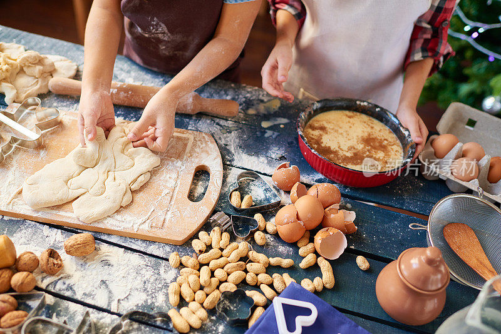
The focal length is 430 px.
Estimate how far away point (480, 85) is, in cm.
108.0
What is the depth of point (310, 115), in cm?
77.2
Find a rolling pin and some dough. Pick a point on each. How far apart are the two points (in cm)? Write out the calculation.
Rolling pin: pixel (146, 94), depth: about 78.4 cm
Dough: pixel (92, 176), depth: about 65.4 cm
Offset across the image: about 15.4 cm
Depth offset = 78.4 - 65.4 = 13.0 cm
Total distance = sqrt(offset across the image^2 + depth offset^2) = sqrt(15.4^2 + 13.0^2) = 20.2 cm
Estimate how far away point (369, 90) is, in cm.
90.4
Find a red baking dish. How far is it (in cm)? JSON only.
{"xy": [345, 171], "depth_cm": 68.4}
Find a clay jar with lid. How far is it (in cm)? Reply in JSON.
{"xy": [414, 286], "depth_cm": 51.7}
